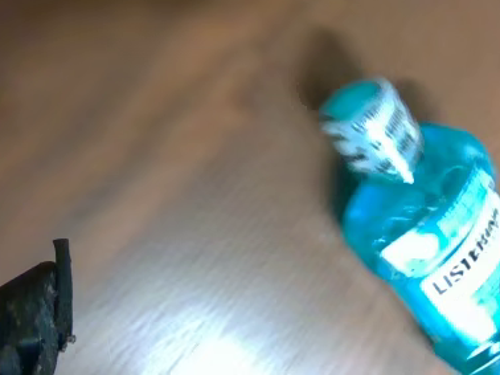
Relative to the hand, does the blue mouthwash bottle fall on the left or right? right
How much does the wrist need to advance for the fingertips to be even with the blue mouthwash bottle? 7.9 cm
